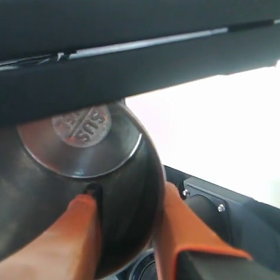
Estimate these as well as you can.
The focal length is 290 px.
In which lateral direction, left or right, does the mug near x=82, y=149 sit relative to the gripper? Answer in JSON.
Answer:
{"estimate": "left"}
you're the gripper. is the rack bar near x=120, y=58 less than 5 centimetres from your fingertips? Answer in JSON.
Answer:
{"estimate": false}
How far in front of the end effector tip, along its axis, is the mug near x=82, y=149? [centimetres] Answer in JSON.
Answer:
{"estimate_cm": 4.0}
